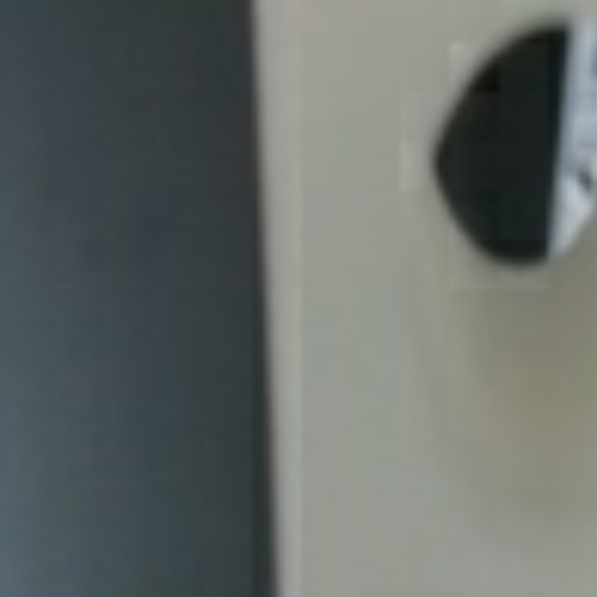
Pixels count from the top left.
What's the distance to point 3,360 from the camera position? Use a full sentence.
Measured from the camera, point 3,360 is 210 millimetres away.
Say the depth of point 261,556. Use a full sentence.
The z-distance from the camera to point 261,556 is 210 millimetres.
Need depth of point 126,175 from the camera. Use a full sentence.
The camera's distance to point 126,175 comes out to 201 millimetres.
How far away does point 132,218 sit from the point where this was shot? Use a full sentence.
Point 132,218 lies at roughly 202 millimetres from the camera.
Where along the depth axis is point 501,224, counting from the camera? Use a full sentence.
From the lens, point 501,224 is about 193 millimetres away.
